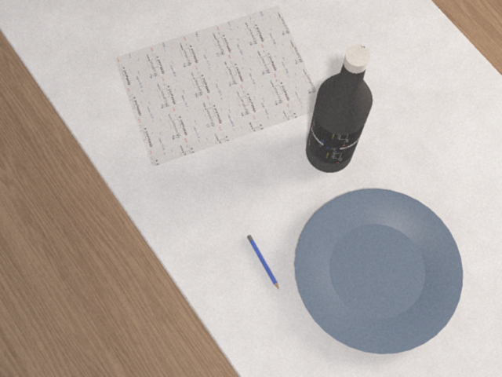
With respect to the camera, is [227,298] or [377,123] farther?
[377,123]

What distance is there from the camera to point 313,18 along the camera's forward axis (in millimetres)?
1196

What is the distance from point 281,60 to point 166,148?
24.6 cm

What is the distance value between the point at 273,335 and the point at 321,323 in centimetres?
7.4

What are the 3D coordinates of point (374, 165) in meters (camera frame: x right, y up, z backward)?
(0.198, 0.037, -1.108)

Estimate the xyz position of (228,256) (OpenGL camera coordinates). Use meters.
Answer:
(-0.034, -0.104, -1.057)

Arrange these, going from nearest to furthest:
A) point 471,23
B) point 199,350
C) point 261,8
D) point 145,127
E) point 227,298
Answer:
point 227,298 → point 145,127 → point 261,8 → point 199,350 → point 471,23

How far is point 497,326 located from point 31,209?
1246mm

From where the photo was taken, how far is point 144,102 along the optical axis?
1.14m

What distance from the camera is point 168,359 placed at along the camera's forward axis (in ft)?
5.58

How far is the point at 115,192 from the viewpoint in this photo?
108.9 centimetres

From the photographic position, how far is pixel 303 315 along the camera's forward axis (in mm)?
1028

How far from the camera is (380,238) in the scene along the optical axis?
1064 millimetres

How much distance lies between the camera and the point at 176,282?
104.3 centimetres

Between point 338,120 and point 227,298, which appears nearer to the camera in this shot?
point 338,120

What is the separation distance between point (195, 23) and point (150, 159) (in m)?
0.26

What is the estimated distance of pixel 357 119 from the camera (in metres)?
0.93
